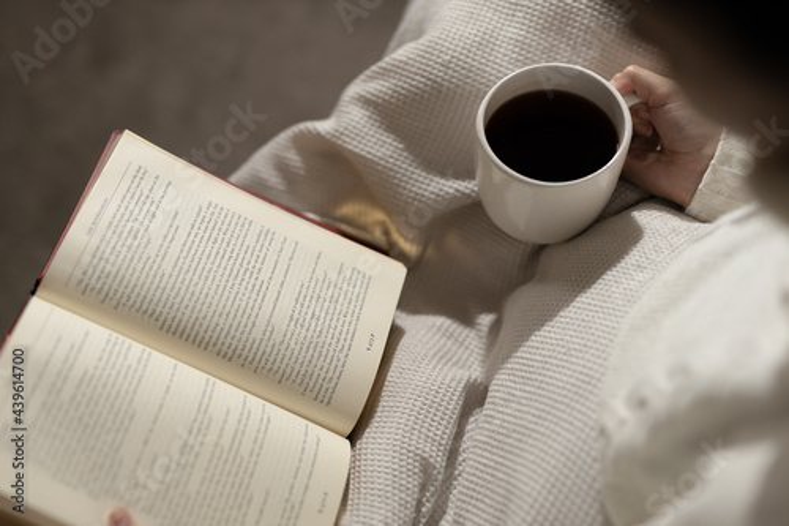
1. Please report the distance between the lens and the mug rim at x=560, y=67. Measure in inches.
25.9in or so.
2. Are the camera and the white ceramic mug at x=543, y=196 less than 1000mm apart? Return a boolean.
True
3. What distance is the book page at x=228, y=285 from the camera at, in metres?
The camera is 0.671m from the book page at x=228, y=285.
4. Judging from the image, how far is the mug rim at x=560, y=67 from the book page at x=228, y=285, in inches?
My estimate is 9.0in.
